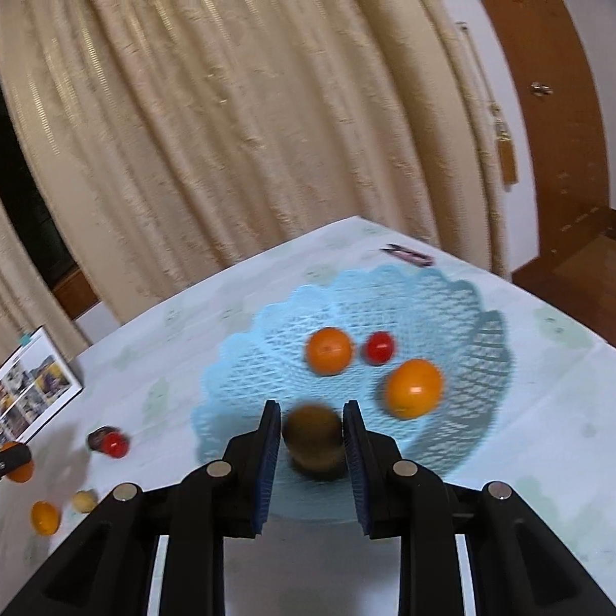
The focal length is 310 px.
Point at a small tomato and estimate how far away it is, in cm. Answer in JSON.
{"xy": [379, 348], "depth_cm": 23.5}
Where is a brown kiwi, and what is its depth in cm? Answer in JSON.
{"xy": [313, 442], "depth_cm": 11.0}
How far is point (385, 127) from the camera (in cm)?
66.6
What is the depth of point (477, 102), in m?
0.598
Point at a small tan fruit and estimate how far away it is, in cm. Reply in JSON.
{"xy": [84, 501], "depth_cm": 21.3}
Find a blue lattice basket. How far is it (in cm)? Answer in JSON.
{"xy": [475, 325], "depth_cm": 19.0}
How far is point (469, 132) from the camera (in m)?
0.663
